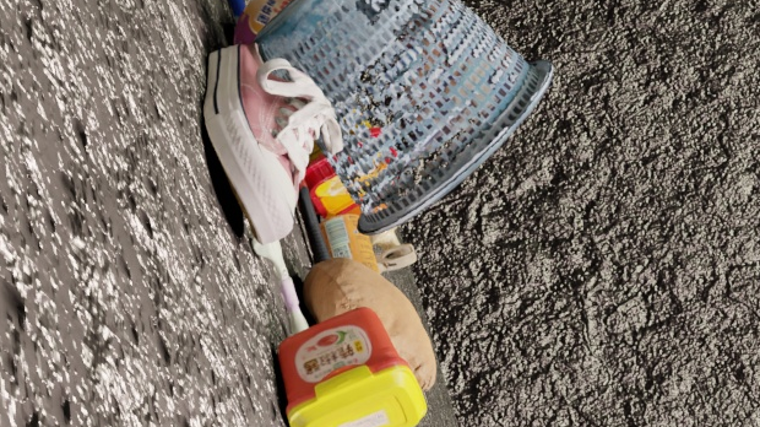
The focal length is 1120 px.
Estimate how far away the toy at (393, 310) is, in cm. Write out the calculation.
Edge pixels: (304, 279), (436, 362)
True size parallel to the image plane ≈ 14.2 cm
Size in pixels = √((436 - 304)² + (362 - 279)²) = 156 px
Distance from the camera = focal length · true size / size in pixels = 1120 · 14.2 / 156 = 101.9 cm
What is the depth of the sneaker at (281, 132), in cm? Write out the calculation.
Edge pixels: (208, 55), (293, 228)
True size parallel to the image plane ≈ 14.7 cm
Size in pixels = √((293 - 208)² + (228 - 55)²) = 193 px
Distance from the camera = focal length · true size / size in pixels = 1120 · 14.7 / 193 = 85.3 cm
